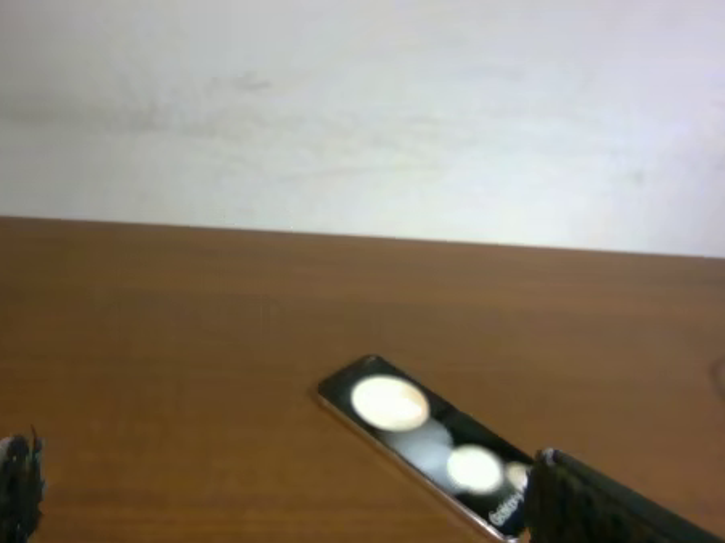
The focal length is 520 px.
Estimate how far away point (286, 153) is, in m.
0.591
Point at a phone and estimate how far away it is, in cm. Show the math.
Pixel: (470, 465)
Endpoints: (346, 367), (522, 505)
Span in pixels = √((522 - 346)² + (505 - 367)²) = 224 px
True span ≈ 15.6 cm
Distance from the camera = focal length × true span / span in pixels = 520 × 15.6 / 224 = 36.2 cm
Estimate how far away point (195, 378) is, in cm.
40.9
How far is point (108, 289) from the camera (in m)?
0.509
